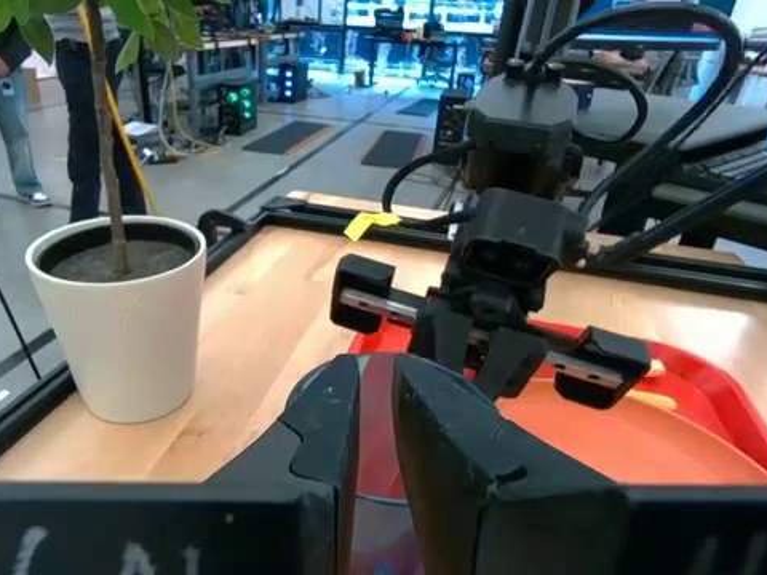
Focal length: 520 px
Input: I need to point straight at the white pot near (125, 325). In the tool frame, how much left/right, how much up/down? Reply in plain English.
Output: Move 0.154 meters left and 0.092 meters down.
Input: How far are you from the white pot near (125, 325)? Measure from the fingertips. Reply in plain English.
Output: 0.300 meters in a straight line.
